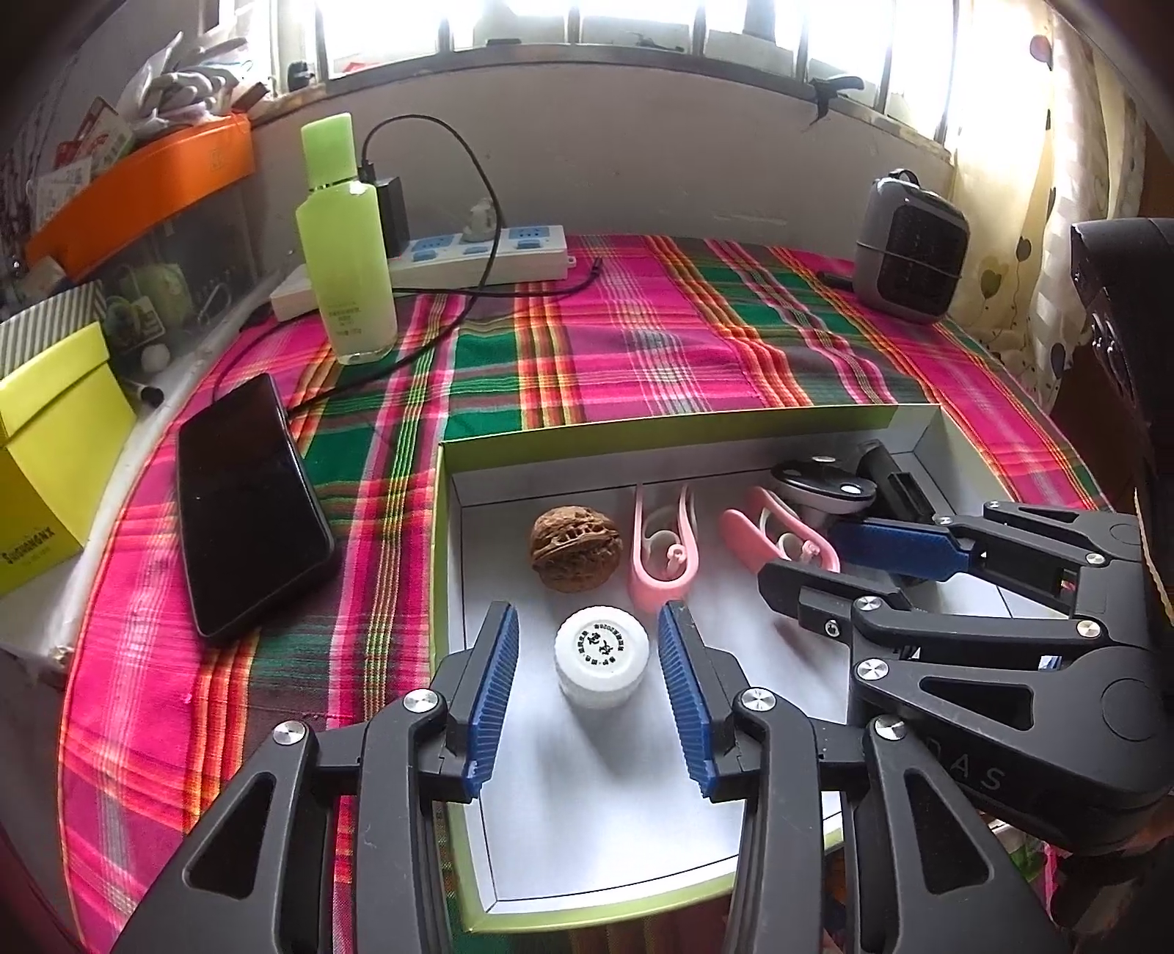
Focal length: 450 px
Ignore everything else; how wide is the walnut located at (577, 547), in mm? It's about 30 millimetres across.
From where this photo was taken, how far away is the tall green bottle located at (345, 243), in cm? 19.3 centimetres.
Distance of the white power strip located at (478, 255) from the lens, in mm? The white power strip located at (478, 255) sits about 300 millimetres away.
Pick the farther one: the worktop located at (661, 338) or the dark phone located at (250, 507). The worktop is the farther one.
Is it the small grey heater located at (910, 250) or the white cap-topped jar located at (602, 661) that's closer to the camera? The white cap-topped jar is closer to the camera.
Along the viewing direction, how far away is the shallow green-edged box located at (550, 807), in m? The shallow green-edged box located at (550, 807) sits about 0.107 metres away.
